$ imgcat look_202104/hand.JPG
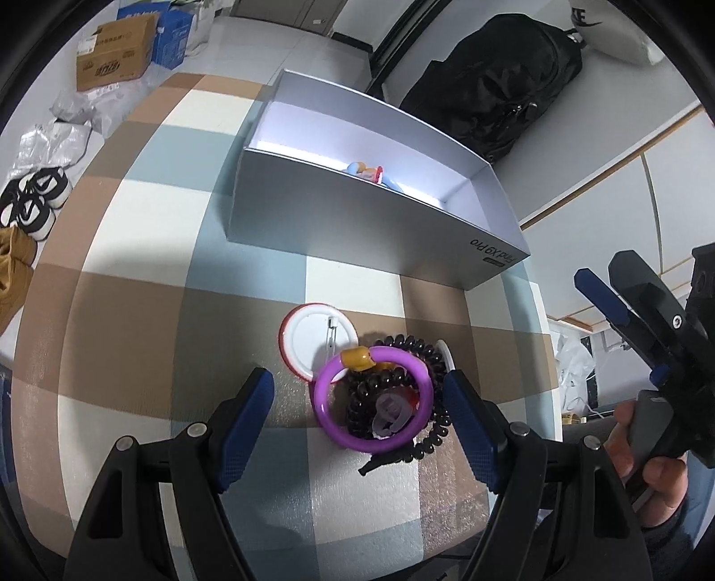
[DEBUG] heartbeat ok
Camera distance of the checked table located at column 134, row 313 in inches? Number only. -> 3.9
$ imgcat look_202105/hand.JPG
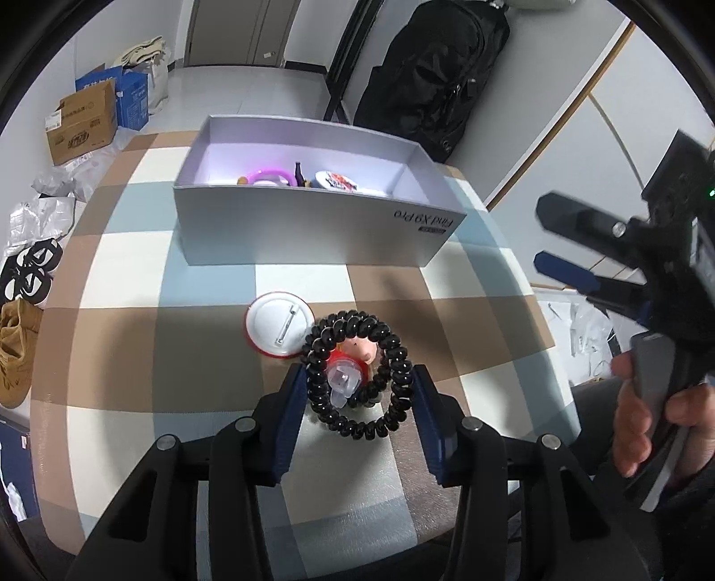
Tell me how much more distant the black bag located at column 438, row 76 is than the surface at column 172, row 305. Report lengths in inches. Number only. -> 7.6
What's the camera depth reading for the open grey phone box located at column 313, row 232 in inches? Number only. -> 6.3
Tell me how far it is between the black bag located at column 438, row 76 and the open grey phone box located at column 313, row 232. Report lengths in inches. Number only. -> 16.5
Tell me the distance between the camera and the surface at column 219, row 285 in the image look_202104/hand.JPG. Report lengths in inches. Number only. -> 4.9
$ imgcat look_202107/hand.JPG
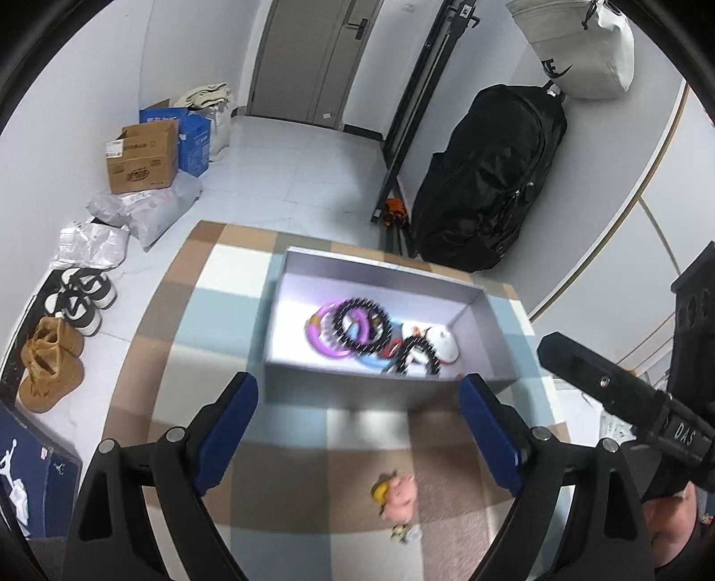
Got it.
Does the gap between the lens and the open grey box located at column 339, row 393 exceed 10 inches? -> no
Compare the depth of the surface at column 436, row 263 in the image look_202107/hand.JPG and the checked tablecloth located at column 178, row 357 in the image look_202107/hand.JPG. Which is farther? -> surface at column 436, row 263 in the image look_202107/hand.JPG
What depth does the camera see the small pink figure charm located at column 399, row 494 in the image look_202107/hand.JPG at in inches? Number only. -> 5.7
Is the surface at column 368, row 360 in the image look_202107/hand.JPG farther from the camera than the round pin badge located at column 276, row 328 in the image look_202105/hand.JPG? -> yes
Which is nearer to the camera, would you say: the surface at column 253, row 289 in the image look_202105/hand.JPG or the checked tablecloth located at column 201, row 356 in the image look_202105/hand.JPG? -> checked tablecloth located at column 201, row 356 in the image look_202105/hand.JPG
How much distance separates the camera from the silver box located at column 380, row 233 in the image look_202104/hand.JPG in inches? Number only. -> 5.5
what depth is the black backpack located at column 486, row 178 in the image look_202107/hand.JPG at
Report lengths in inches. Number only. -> 16.1
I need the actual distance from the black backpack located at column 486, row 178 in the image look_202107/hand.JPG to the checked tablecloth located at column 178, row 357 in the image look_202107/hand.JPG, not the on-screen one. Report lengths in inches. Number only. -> 19.9
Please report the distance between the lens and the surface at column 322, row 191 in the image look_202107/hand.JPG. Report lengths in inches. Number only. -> 49.1
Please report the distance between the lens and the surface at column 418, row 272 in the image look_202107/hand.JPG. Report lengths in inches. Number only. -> 8.9
